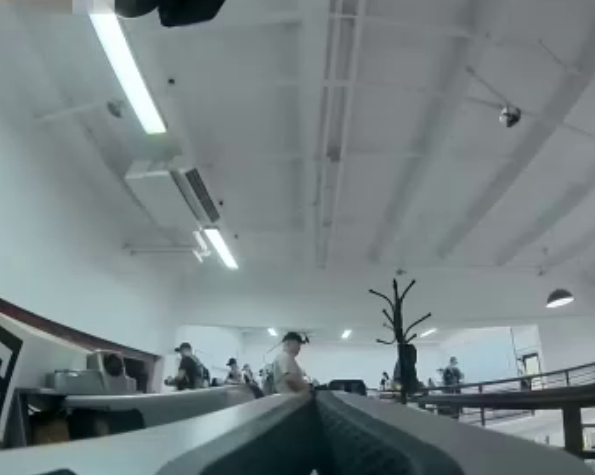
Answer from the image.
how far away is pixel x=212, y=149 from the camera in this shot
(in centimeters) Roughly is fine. 374 centimeters.
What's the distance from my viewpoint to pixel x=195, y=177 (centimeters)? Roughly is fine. The camera is 314 centimeters from pixel x=195, y=177.
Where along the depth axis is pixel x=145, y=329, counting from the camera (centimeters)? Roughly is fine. About 522 centimeters from the camera.
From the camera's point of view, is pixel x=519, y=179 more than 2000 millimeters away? yes
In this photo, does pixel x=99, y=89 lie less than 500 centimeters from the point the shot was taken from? yes
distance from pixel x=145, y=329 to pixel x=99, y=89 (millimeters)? 4647 millimeters or so.
